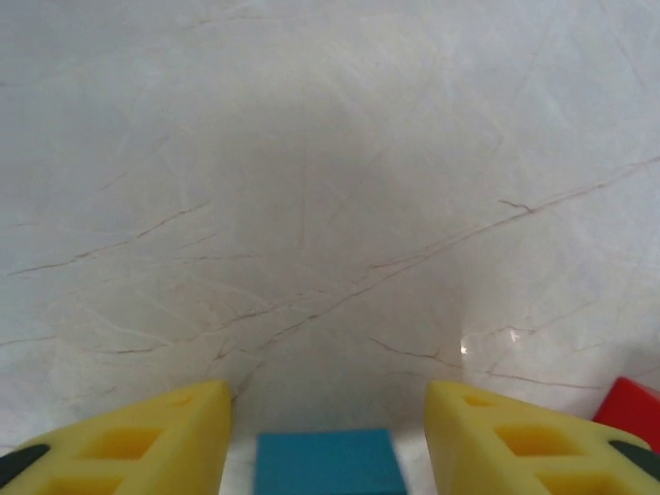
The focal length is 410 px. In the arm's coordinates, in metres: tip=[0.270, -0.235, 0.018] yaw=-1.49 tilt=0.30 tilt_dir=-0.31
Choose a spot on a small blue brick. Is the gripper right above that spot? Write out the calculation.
Small blue brick: pixel (330, 464)
Where the gripper would land: (326, 397)
Error right in the image ≈ -0.001 m
Error up in the image ≈ -0.008 m
Image right, in the arm's axes = (cos(yaw), sin(yaw)) = (cos(-1.49), sin(-1.49)) = (0.081, -0.997)
Image up, in the arm's axes = (-sin(yaw), cos(yaw)) = (0.997, 0.081)
Move = error right * image right + error up * image up = -0.001 * (0.081, -0.997) + (-0.008) * (0.997, 0.081) = (-0.008, 0.000) m
New position = tip + move = (0.270, -0.235) + (-0.008, 0.000) = (0.262, -0.235) m
Distance to move = sqrt((-0.008)^2 + 0.000^2) = 0.008 m
Lined up (within 0.02 m)? 0.008 < 0.02, so yes
